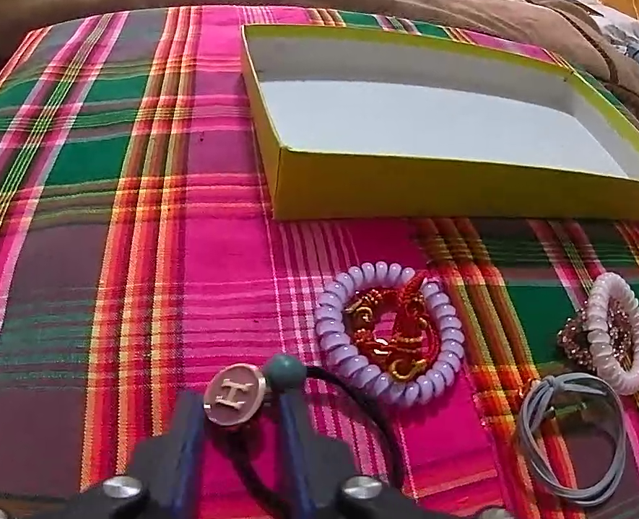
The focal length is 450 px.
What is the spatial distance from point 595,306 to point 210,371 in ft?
0.476

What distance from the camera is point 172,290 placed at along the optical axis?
0.489 ft

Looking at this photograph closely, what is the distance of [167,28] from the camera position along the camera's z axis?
319mm

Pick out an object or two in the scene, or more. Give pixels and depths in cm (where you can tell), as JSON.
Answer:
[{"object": "empty yellow box", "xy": [467, 195], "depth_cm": 19.0}, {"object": "lilac coil band", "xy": [388, 339]}]

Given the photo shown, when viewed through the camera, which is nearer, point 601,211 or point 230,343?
point 230,343

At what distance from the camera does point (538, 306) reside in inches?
6.87

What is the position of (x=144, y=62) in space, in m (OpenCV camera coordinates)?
(-0.117, -0.141, 0.272)

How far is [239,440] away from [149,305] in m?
0.057

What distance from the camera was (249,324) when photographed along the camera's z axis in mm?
146

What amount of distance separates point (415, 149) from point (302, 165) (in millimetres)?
96

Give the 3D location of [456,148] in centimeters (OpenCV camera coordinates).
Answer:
(8.0, -6.4, 24.2)

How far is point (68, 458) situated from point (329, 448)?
0.251 feet

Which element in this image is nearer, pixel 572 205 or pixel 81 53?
pixel 572 205

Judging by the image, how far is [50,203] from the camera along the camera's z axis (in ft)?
0.552

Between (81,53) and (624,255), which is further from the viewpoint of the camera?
(81,53)

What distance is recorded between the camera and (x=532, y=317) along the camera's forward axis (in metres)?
0.170

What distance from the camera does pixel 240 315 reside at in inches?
5.81

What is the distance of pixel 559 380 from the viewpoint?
13.4 cm
